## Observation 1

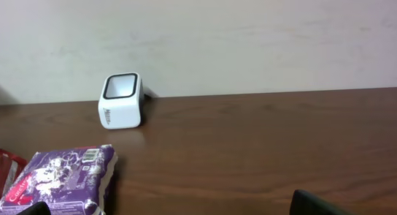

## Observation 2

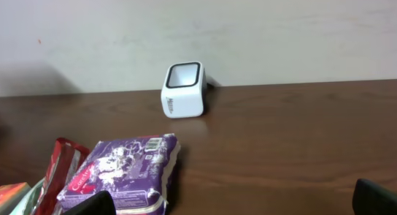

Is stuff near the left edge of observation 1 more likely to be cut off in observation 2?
No
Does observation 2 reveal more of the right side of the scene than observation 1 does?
No
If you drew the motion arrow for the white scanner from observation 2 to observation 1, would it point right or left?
Left
